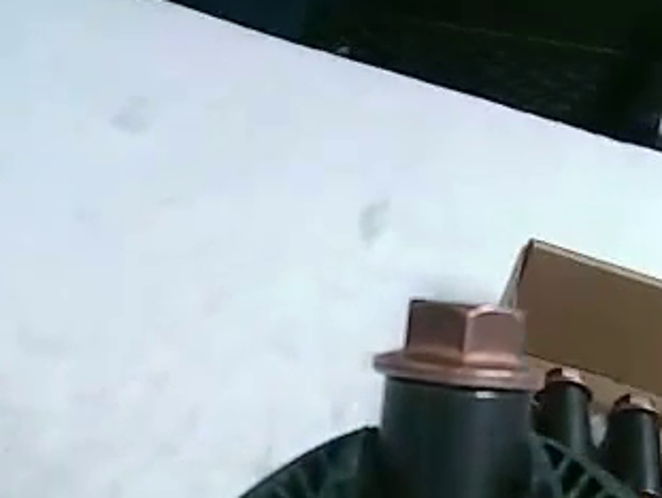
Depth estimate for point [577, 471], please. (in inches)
4.6
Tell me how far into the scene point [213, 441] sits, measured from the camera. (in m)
0.316
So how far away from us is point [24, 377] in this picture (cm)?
32.5
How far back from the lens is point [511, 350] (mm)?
124
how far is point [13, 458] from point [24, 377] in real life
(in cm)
3.2
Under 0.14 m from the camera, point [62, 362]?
nope
